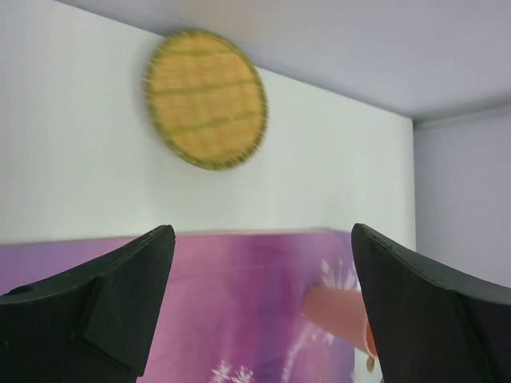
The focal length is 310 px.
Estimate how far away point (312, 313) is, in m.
0.494
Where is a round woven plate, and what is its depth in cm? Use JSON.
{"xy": [206, 97], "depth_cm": 40.7}
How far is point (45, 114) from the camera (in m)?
0.304
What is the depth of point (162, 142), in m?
0.377
